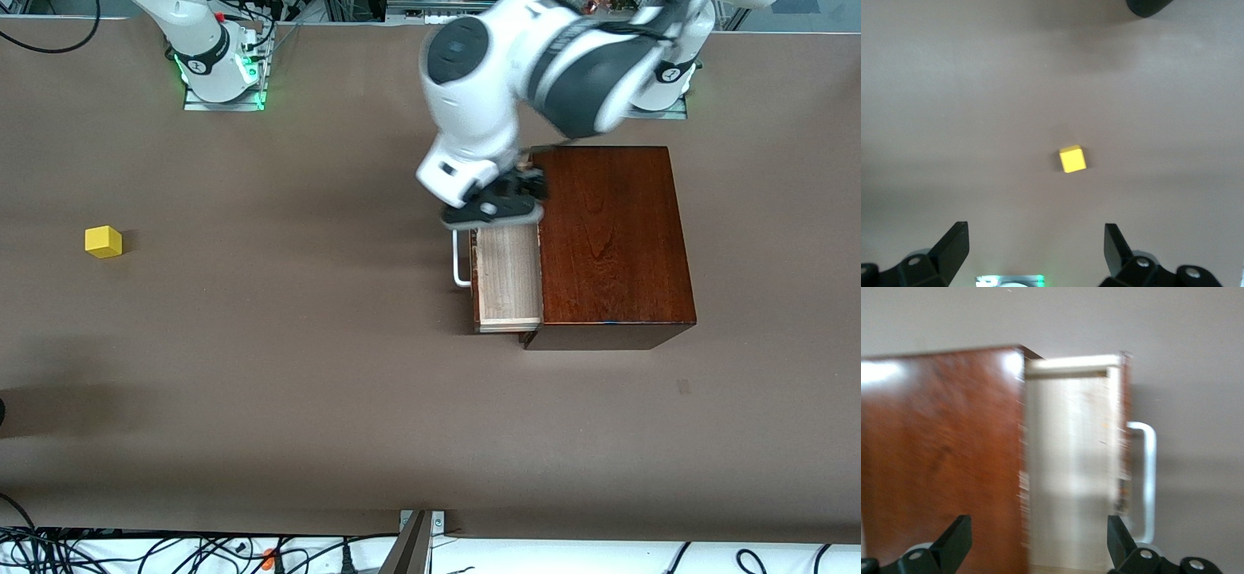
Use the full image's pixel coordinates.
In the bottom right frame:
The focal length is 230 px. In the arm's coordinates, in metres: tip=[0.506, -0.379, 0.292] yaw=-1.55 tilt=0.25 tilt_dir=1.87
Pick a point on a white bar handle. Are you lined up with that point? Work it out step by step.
White bar handle: at (1148, 478)
Spot straight below the gripper: (1074, 460)
Offset right in the picture ≈ 0.118 m
Offset up in the picture ≈ -0.067 m
Picture right, in the arm's axes = (cos(yaw), sin(yaw)) = (cos(-1.55), sin(-1.55)) = (0.021, -1.000)
Picture up, in the arm's axes = (-sin(yaw), cos(yaw)) = (1.000, 0.021)
Move = offset right × picture right + offset up × picture up = 0.118 × (0.021, -1.000) + (-0.067) × (1.000, 0.021) = (-0.065, -0.119) m
Goal = tip + move = (0.506, -0.379) + (-0.065, -0.119) = (0.441, -0.498) m
Length of the move = √((-0.065)² + (-0.119)²) = 0.136 m
Lined up (within 0.02 m)? 0.136 ≥ 0.02, so no
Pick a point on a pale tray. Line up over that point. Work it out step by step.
Pale tray: at (1070, 466)
Spot straight below the gripper: (1074, 460)
Offset right in the picture ≈ -0.005 m
Offset up in the picture ≈ -0.008 m
Picture right, in the arm's axes = (cos(yaw), sin(yaw)) = (cos(-1.55), sin(-1.55)) = (0.021, -1.000)
Picture up, in the arm's axes = (-sin(yaw), cos(yaw)) = (1.000, 0.021)
Move = offset right × picture right + offset up × picture up = -0.005 × (0.021, -1.000) + (-0.008) × (1.000, 0.021) = (-0.008, 0.005) m
Goal = tip + move = (0.506, -0.379) + (-0.008, 0.005) = (0.498, -0.374) m
Length of the move = √((-0.008)² + 0.005²) = 0.009 m
Lined up already (within 0.02 m)? 0.009 < 0.02, so yes
